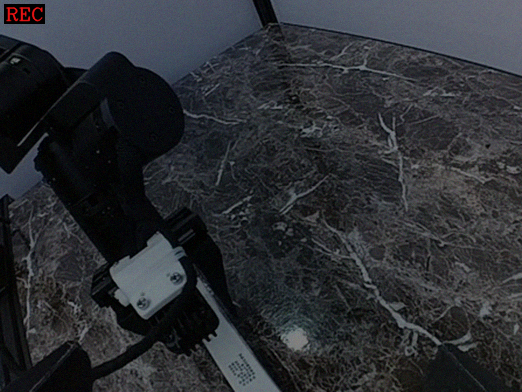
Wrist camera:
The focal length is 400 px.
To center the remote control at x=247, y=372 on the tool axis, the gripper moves one centimetre to the left and eighteen centimetres down.
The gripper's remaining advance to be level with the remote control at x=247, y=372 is twelve centimetres.
